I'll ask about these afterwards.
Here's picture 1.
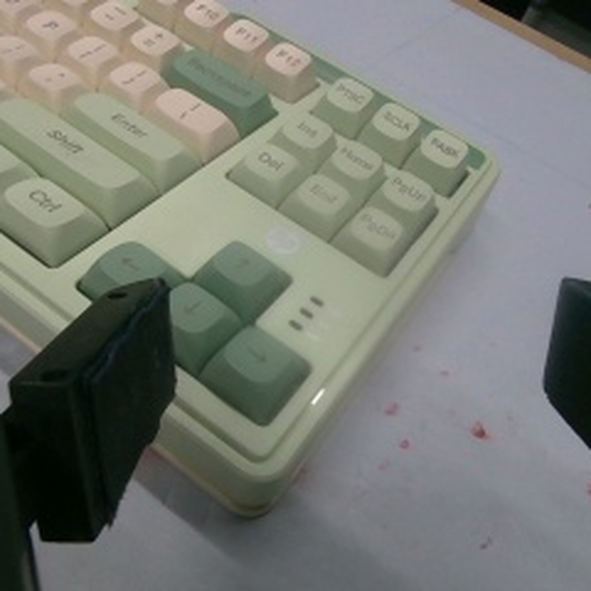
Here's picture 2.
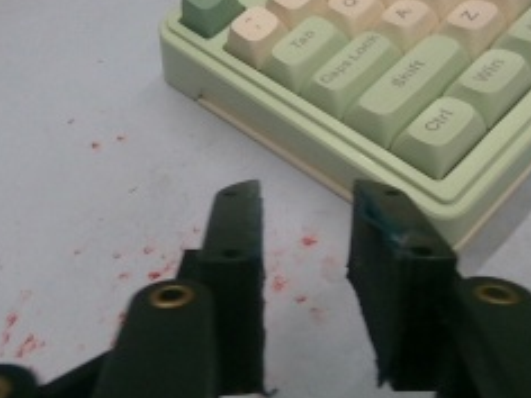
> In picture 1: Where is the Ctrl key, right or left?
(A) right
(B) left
B
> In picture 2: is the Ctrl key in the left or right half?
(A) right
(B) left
A
